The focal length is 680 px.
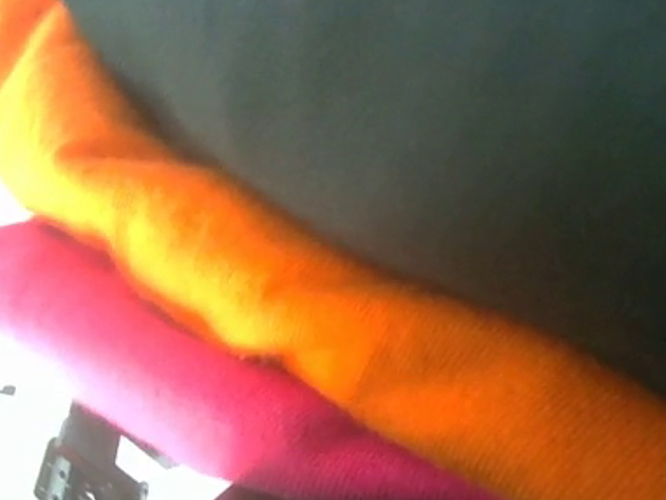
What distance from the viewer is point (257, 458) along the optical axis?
0.09 metres

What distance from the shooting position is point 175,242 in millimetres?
106

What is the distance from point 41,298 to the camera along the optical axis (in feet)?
0.40

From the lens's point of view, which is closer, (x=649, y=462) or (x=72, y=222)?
(x=649, y=462)

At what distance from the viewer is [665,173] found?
7.6cm

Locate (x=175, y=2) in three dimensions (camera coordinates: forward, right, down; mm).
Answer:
(108, -24, -37)

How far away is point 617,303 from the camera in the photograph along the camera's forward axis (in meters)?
0.08

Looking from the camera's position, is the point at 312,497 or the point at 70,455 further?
the point at 70,455

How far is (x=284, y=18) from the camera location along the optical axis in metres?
0.10

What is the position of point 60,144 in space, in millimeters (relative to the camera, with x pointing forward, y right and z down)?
(123, -48, -18)

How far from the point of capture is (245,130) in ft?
0.34

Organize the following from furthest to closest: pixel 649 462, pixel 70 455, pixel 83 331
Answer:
pixel 70 455 > pixel 83 331 > pixel 649 462

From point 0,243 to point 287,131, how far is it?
0.07m

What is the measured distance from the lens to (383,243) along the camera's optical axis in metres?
0.10

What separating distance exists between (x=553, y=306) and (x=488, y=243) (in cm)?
1.2

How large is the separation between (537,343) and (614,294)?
12 millimetres

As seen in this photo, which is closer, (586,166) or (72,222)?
(586,166)

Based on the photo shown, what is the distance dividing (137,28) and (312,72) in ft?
0.13

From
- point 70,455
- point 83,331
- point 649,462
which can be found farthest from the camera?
point 70,455

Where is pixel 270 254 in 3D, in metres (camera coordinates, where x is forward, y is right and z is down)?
(0.100, -0.009, 0.001)

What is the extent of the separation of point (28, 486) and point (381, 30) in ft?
1.40

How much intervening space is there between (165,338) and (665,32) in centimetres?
8.1

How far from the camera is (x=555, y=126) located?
80 millimetres
